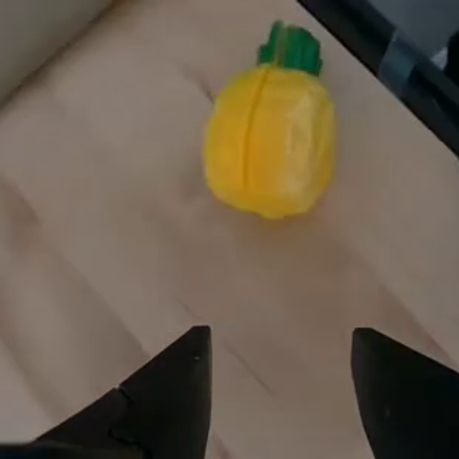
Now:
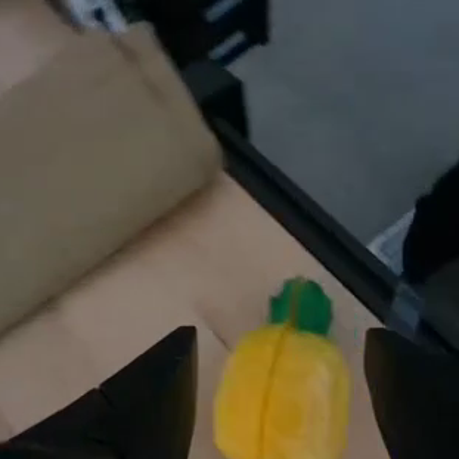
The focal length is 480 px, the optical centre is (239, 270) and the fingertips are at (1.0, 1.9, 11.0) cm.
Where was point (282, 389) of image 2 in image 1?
[266, 117]
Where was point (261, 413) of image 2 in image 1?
[246, 141]
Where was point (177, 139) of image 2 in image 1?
out of view
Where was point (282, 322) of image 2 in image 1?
[268, 62]
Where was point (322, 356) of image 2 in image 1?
[307, 89]
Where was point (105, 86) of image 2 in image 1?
out of view
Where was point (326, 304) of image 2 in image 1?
[315, 46]
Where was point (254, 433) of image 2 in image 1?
[239, 160]
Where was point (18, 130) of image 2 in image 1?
out of view
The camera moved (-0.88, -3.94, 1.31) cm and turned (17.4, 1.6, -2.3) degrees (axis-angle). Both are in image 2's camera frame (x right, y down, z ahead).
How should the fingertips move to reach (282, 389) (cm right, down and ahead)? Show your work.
In image 1: (266, 117)
Lens distortion: small
Without the rotation = (266, 117) rotated by (-17.4, -1.6, 2.3) degrees = (254, 269)
Disparity in y = 269 - 389 = -120 px
Pixels from centre = 269 - 270 = -1 px
Depth = (focal length × move down - pixels from centre × move ahead) / disparity = (480 × (-3.94) - (-1) × 1.31) / (-120) = (-1891.2 - (-1.31)) / (-120) = -1889.89 / (-120) = 15.7 cm
Right of the camera = (x - centre x) × depth / focal length = (282 - 239) × 15.7 / 480 = 1.4 cm
Down from the camera = (y - centre y) × depth / focal length = (389 - 270) × 15.7 / 480 = 3.9 cm
Offset = (right, down, depth) - fingertips = (1.4, 3.9, 15.7) - (1.0, 1.9, 11.0) = (0.4, 2.0, 4.7) cm
Between the fingers? no
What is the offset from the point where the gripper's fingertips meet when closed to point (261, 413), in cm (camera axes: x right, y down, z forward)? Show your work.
In image 1: (246, 141)
Lens distortion: small
Without the rotation = (246, 141) rotated by (-17.4, -1.6, 2.3) degrees = (235, 290)
Disparity in y = 290 - 413 = -123 px
Pixels from centre = 290 - 270 = 20 px
Depth = (focal length × move down - pixels from centre × move ahead) / disparity = (480 × (-3.94) - 20 × 1.31) / (-123) = (-1891.2 - 26.2) / (-123) = -1917.4 / (-123) = 15.6 cm
Right of the camera = (x - centre x) × depth / focal length = (261 - 239) × 15.6 / 480 = 0.7 cm
Down from the camera = (y - centre y) × depth / focal length = (413 - 270) × 15.6 / 480 = 4.6 cm
Offset = (right, down, depth) - fingertips = (0.7, 4.6, 15.6) - (1.0, 1.9, 11.0) = (-0.3, 2.7, 4.6) cm
Between the fingers? no
